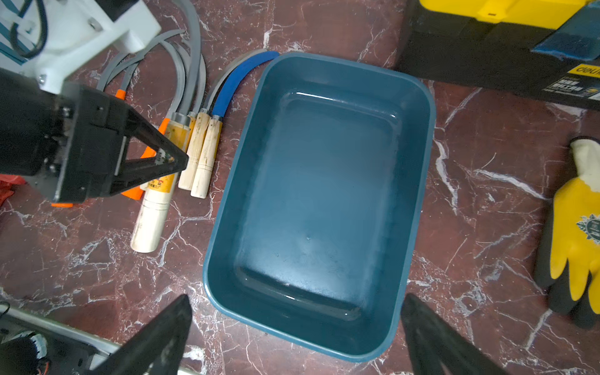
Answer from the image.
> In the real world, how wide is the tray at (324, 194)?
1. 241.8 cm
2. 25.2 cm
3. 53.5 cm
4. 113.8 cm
2. 25.2 cm
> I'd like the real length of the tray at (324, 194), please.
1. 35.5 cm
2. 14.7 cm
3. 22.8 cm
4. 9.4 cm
1. 35.5 cm
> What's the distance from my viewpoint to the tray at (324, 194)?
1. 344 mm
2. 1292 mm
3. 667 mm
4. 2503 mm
1. 344 mm
